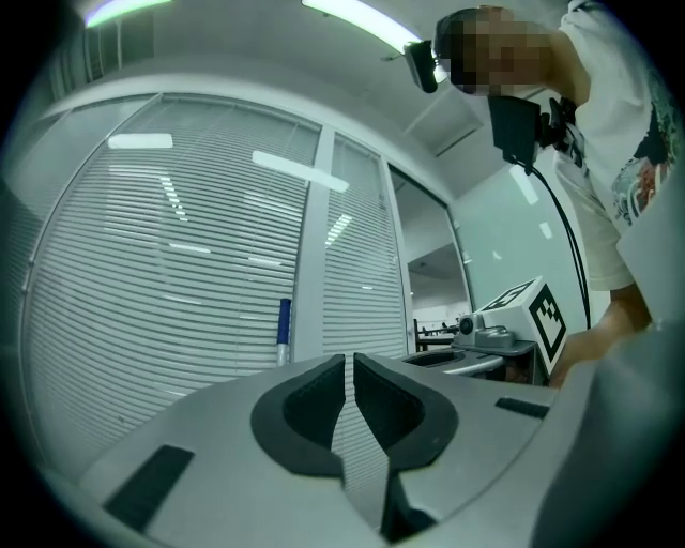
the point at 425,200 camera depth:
1.47 meters
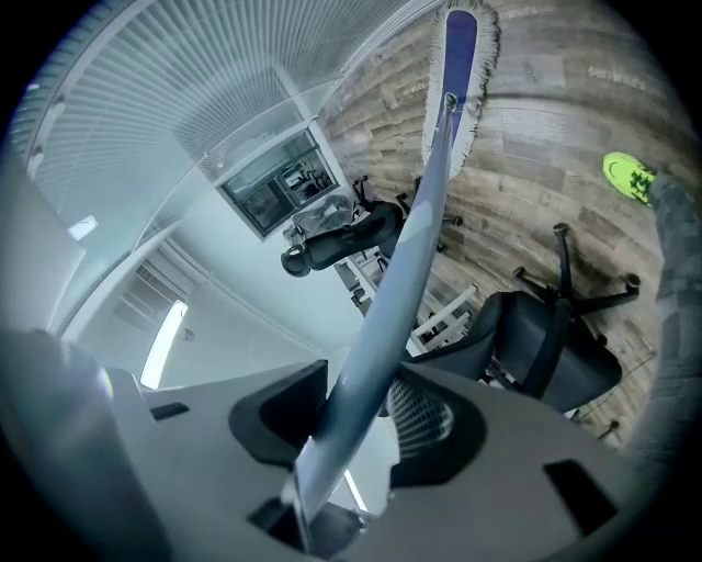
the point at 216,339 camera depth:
2.39 meters
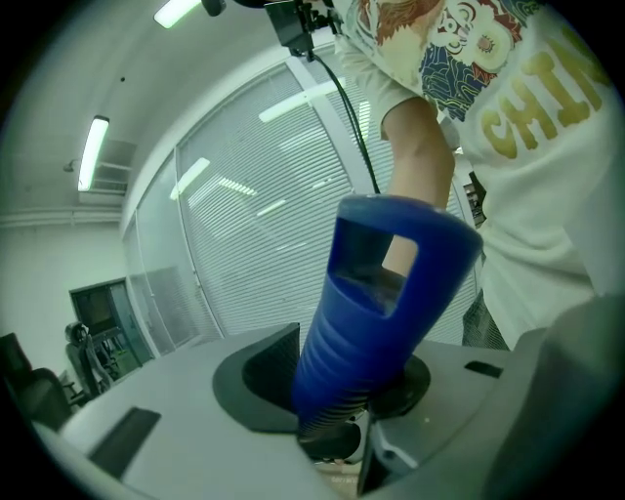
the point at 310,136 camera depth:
0.68 meters
